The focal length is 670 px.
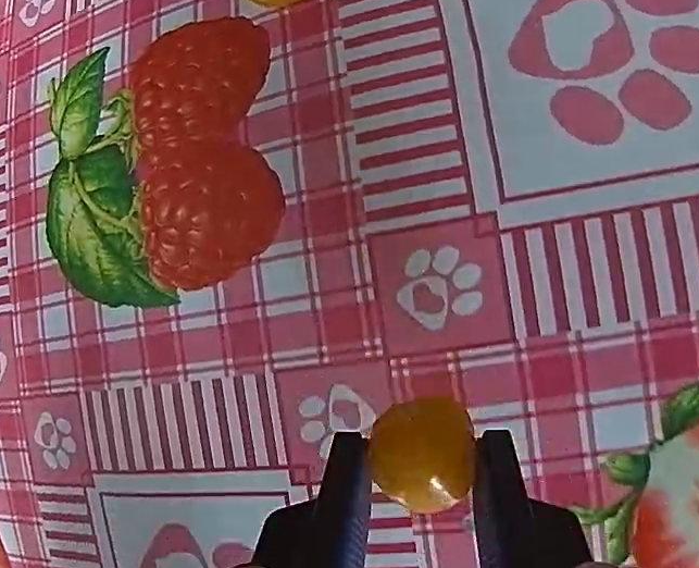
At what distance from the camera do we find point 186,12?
7.17 inches

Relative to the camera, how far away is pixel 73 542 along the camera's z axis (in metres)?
0.191

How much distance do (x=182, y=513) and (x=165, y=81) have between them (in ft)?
0.398

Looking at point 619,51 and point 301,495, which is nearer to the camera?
point 619,51

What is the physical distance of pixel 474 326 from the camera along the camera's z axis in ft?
0.480

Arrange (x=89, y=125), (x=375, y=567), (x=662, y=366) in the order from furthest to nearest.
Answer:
1. (x=89, y=125)
2. (x=375, y=567)
3. (x=662, y=366)

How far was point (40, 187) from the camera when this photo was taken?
20.0 centimetres

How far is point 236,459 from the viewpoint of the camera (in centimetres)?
16.8

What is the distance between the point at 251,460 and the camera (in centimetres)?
16.6

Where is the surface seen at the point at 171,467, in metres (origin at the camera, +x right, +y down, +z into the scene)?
(-0.050, 0.050, 0.176)

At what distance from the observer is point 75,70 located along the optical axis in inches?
7.76

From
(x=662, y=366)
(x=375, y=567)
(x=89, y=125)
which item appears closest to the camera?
(x=662, y=366)

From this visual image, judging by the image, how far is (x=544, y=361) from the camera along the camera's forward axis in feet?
0.461

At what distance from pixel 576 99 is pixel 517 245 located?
3.6 cm

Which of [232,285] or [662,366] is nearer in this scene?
[662,366]

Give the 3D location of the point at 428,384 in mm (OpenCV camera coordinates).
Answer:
(18, 23, 149)

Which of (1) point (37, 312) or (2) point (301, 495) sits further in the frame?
(1) point (37, 312)

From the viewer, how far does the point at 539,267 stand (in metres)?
0.142

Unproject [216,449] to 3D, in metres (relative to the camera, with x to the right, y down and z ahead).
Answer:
(-0.035, 0.043, 0.171)

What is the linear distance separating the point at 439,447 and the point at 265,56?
11.2cm

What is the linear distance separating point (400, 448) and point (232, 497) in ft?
0.235

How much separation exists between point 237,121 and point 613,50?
0.097m

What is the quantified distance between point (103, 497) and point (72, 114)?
0.388 ft
